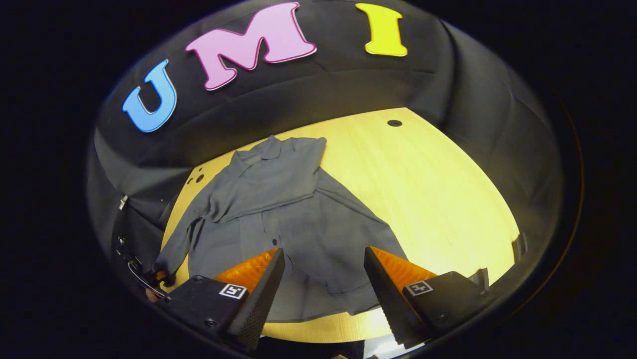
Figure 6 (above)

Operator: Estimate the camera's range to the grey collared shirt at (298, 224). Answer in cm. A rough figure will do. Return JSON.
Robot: {"answer_cm": 32}
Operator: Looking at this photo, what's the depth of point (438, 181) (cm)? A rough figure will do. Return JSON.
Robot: {"answer_cm": 30}
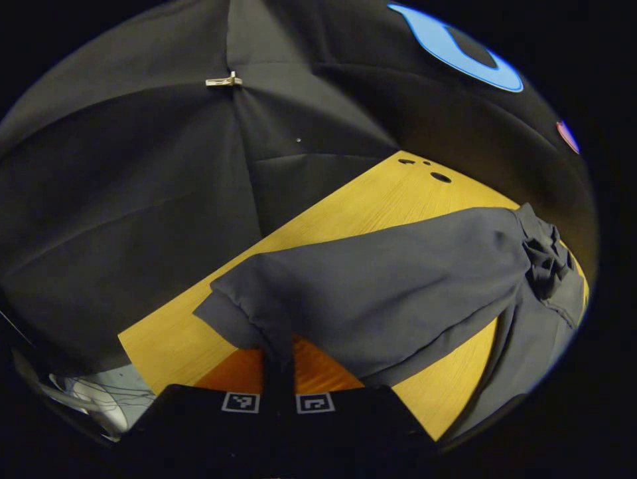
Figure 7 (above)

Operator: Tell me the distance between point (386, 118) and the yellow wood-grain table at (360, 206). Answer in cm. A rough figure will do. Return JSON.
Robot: {"answer_cm": 40}
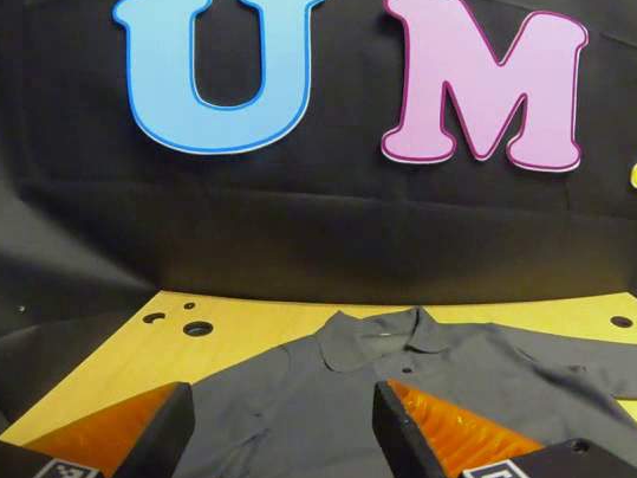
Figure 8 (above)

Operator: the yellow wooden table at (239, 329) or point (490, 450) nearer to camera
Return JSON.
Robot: {"answer": "point (490, 450)"}
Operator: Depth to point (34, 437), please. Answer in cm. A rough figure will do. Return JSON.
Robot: {"answer_cm": 30}
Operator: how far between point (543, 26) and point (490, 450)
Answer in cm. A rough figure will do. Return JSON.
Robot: {"answer_cm": 65}
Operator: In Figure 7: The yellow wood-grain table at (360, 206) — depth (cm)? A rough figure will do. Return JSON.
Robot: {"answer_cm": 31}
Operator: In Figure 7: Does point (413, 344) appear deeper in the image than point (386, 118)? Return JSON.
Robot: {"answer": false}
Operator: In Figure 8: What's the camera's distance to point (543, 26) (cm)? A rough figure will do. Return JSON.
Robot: {"answer_cm": 43}
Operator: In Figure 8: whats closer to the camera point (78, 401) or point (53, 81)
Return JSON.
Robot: {"answer": "point (78, 401)"}
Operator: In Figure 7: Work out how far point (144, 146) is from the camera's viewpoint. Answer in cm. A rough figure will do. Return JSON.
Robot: {"answer_cm": 30}
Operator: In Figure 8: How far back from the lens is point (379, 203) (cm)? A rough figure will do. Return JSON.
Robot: {"answer_cm": 59}
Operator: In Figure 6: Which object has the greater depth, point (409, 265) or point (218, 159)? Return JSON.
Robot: {"answer": "point (218, 159)"}
